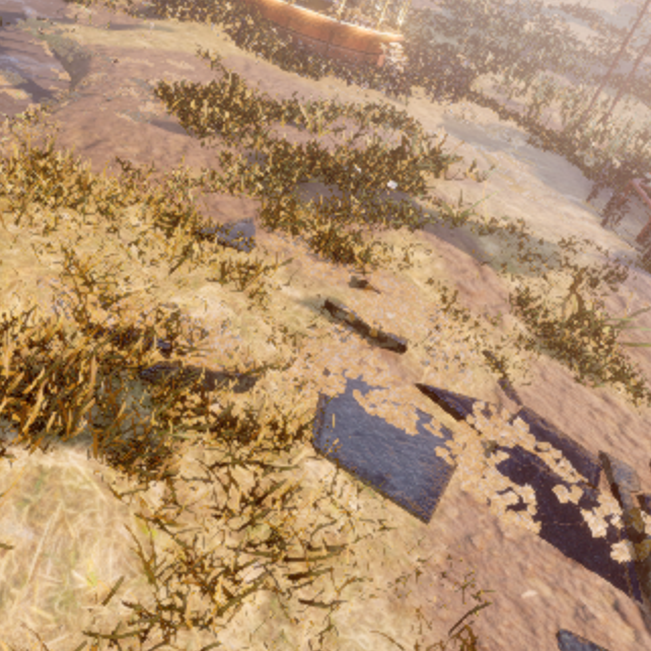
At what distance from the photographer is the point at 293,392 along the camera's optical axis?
7255 millimetres

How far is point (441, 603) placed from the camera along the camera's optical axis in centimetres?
563

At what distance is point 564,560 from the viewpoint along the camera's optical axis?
6639mm

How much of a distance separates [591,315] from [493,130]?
14.1 meters

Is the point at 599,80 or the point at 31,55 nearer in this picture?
the point at 31,55

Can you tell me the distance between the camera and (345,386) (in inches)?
302

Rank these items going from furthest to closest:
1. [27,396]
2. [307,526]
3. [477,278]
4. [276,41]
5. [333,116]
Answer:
[276,41], [333,116], [477,278], [307,526], [27,396]

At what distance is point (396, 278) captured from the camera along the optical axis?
10.1 meters

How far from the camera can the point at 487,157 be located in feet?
65.3

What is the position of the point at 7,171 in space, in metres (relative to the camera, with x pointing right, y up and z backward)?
(-4.30, 2.08, -8.27)

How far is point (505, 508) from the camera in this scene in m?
6.93

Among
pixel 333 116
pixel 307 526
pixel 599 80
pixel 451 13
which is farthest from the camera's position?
pixel 451 13

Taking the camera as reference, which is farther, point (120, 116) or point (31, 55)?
point (31, 55)

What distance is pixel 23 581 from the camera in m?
4.35

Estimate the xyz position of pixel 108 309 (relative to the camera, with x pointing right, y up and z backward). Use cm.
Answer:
(-229, 17, -658)

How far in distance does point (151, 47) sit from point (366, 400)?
14.3 meters

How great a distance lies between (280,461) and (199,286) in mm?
2562

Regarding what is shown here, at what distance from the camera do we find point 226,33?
864 inches

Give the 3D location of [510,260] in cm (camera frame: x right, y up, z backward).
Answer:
(339, 124, -1257)

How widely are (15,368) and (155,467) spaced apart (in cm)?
166

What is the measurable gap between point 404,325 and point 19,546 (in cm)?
570

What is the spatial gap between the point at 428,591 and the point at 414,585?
0.13m

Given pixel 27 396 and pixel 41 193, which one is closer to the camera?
pixel 27 396
